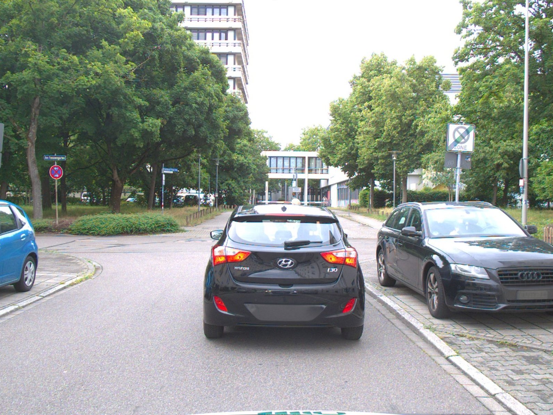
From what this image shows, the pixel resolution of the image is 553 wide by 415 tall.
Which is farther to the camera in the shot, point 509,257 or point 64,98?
point 64,98

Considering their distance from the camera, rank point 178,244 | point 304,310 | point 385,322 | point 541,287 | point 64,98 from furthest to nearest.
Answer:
point 64,98 → point 178,244 → point 385,322 → point 541,287 → point 304,310

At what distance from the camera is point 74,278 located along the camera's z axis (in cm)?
1120

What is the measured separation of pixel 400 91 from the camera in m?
42.6

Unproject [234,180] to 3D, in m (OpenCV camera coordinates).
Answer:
(-4.47, -2.78, 59.35)

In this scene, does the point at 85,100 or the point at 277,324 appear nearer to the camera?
the point at 277,324

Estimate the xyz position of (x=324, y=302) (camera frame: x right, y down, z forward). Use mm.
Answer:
(476, 909, 5623)

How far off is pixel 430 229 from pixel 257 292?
3.52 metres

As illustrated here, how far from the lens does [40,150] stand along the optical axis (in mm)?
29908

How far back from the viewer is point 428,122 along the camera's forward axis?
34.8 m

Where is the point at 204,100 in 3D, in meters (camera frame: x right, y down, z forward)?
(-3.90, -5.48, 30.06)

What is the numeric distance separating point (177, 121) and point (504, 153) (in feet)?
83.4

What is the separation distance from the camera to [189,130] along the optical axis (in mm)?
30005

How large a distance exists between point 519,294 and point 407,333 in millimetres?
1343

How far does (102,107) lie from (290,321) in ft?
96.2

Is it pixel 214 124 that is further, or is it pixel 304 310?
pixel 214 124

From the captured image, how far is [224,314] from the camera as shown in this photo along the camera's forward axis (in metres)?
5.67

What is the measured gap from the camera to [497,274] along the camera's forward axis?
650 cm

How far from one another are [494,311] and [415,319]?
1038mm

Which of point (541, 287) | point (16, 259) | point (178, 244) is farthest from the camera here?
point (178, 244)

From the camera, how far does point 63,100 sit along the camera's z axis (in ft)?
88.1

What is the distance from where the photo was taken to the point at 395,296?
29.0ft

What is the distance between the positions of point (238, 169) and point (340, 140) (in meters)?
13.8
